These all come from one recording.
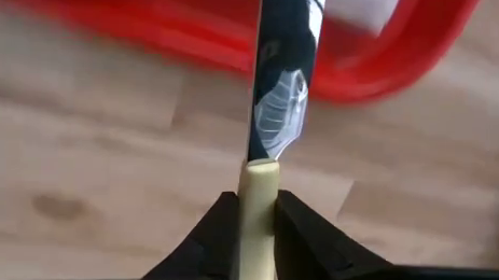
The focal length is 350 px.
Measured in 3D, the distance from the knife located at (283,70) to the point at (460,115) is 244 millimeters.
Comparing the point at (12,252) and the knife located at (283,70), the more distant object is the point at (12,252).
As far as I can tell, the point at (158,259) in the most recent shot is 261 millimeters from the camera.
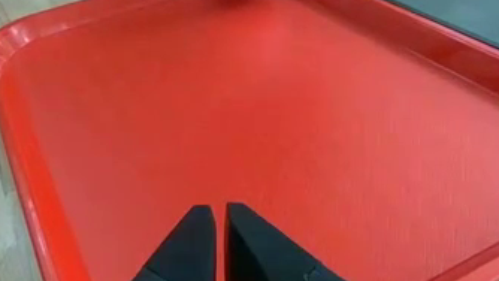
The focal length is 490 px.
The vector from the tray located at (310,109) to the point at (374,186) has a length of 87 millimeters.
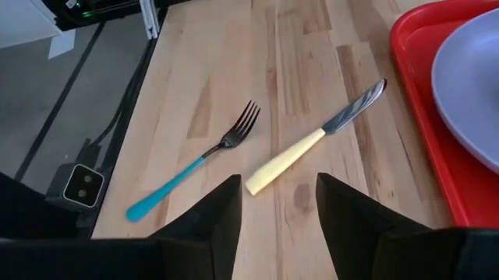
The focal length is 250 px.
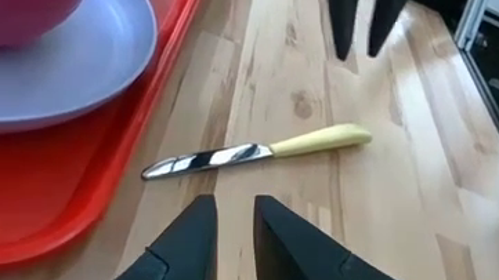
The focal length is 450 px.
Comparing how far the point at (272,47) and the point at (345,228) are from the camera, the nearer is the point at (345,228).
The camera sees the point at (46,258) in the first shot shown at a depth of 237 millimeters.
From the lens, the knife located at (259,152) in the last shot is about 338 millimeters away.
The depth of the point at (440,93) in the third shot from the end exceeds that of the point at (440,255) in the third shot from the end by 119 millimeters.
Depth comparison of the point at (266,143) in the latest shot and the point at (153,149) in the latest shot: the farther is the point at (266,143) in the latest shot.
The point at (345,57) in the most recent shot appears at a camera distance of 312 millimeters.
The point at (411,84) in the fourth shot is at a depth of 539 millimeters.
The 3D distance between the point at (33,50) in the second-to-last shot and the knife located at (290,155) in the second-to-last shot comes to 3484 millimeters.
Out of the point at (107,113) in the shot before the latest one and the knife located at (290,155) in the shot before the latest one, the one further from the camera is the point at (107,113) in the shot before the latest one.
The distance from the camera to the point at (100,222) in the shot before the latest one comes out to 305 millimeters.
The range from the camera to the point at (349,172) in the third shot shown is 267 millimeters.
